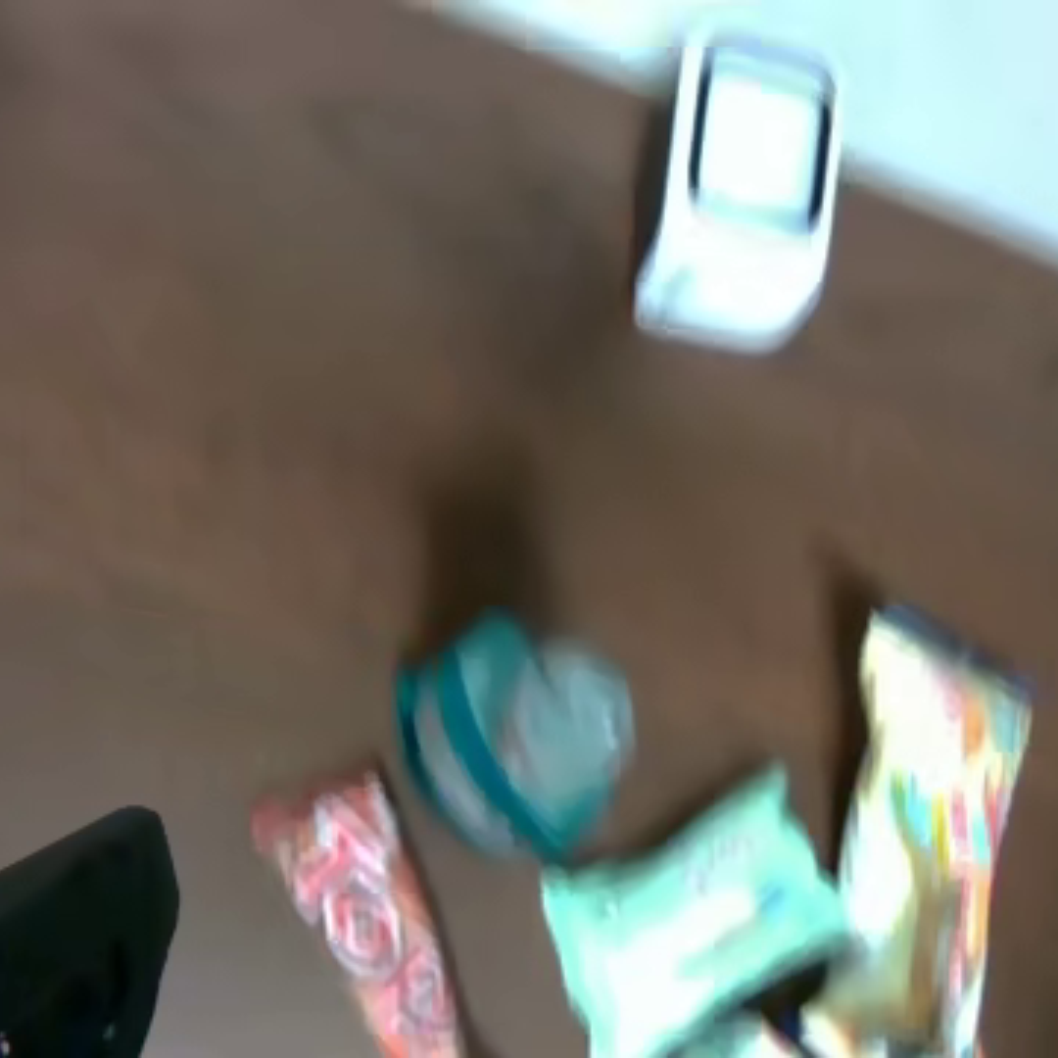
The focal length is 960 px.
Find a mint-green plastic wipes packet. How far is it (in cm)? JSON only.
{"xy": [683, 927], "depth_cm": 38.4}
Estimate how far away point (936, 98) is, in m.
0.526
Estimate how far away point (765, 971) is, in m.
0.398
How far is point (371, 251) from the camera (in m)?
0.453
